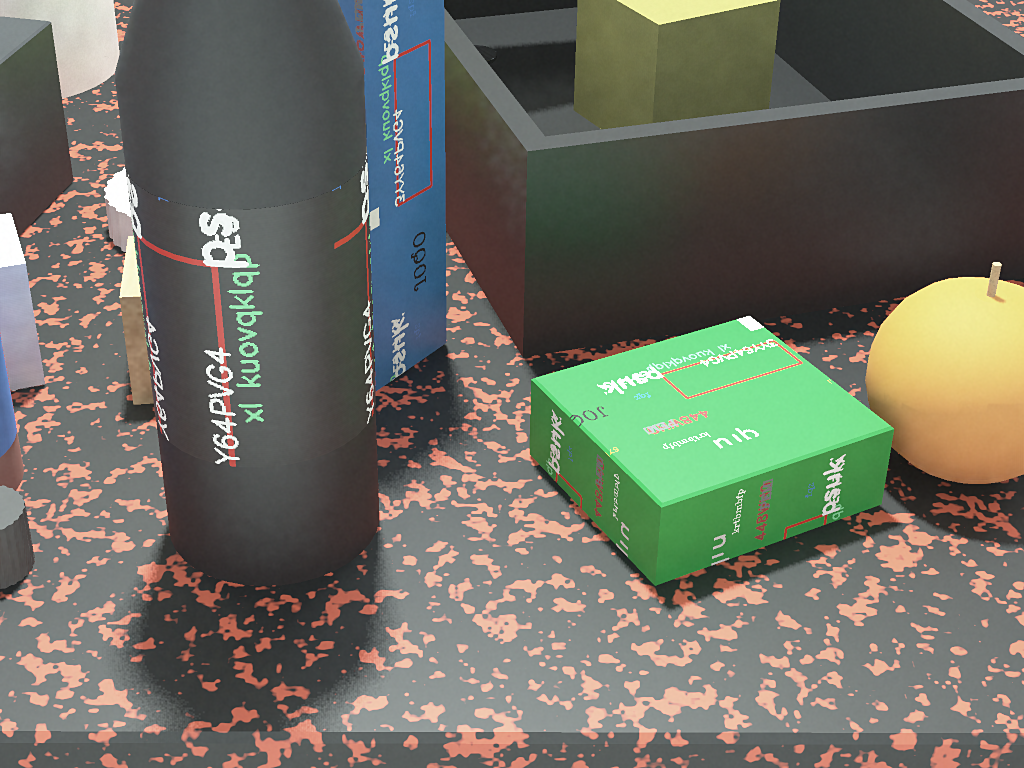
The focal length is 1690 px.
> I need to know which is nearer the camera, the box near (707, 446) or the spot at pixel (736, 290).
The box near (707, 446)
> For this photo, is the spot at pixel (305, 298) or the spot at pixel (848, 51) closer to the camera?
The spot at pixel (305, 298)
> between the spot at pixel (274, 379) and the spot at pixel (454, 263) which is further from camera
The spot at pixel (454, 263)
> the depth at the spot at pixel (209, 664) in centimeters?
43.5 cm
> what is distance of the spot at pixel (413, 740) to the camera
Answer in centimeters.
41.6 cm
> Can you estimate how far the spot at pixel (736, 290) is from the spot at pixel (305, 298) in centimeters?
20.2 cm
